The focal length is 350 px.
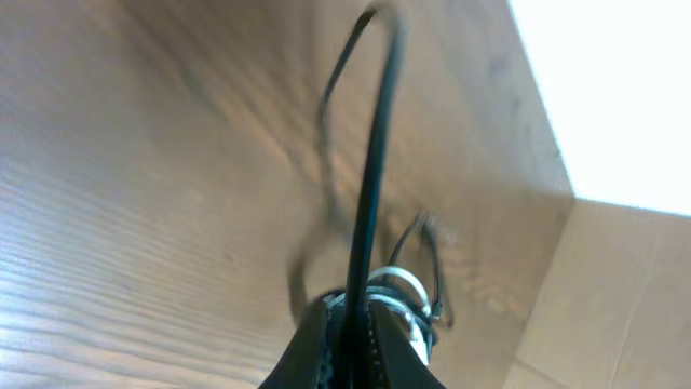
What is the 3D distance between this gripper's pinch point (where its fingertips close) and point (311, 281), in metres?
0.23

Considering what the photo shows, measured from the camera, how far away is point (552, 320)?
0.76 metres

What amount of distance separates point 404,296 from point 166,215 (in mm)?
292

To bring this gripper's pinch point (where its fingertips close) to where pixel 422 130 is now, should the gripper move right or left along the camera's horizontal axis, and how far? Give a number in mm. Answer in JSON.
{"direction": "right", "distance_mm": 81}

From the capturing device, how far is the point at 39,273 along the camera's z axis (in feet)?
0.60

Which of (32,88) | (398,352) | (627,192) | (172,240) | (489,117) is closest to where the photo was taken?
(398,352)

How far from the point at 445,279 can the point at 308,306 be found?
0.780 feet

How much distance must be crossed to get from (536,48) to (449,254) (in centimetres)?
32.0

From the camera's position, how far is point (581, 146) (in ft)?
2.15

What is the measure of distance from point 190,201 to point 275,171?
6.5cm

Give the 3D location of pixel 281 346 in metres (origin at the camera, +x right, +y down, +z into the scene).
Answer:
(-0.059, 0.133, 0.308)

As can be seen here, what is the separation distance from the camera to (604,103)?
53.3 centimetres

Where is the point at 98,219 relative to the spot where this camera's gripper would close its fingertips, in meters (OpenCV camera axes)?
(-0.140, -0.020, 0.100)

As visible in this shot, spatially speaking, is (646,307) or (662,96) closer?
(662,96)

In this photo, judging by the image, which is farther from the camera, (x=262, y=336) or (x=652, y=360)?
(x=652, y=360)

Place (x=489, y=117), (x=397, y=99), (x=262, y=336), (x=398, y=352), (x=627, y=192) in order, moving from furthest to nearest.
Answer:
(x=627, y=192), (x=489, y=117), (x=397, y=99), (x=262, y=336), (x=398, y=352)

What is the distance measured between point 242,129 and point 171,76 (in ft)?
0.18

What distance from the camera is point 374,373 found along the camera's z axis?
0.07 meters

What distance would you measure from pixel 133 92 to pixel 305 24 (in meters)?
0.13

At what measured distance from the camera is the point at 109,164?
0.19m

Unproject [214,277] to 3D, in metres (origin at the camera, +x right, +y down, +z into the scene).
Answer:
(-0.096, 0.059, 0.251)

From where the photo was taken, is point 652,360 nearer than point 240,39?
No

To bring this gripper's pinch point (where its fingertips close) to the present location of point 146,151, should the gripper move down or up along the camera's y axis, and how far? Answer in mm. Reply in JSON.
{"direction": "up", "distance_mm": 59}

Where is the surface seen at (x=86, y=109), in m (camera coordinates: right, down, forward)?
(-0.137, -0.045, 0.181)

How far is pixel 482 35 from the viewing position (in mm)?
416

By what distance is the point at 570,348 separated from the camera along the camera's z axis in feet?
2.35

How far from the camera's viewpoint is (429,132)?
0.39 meters
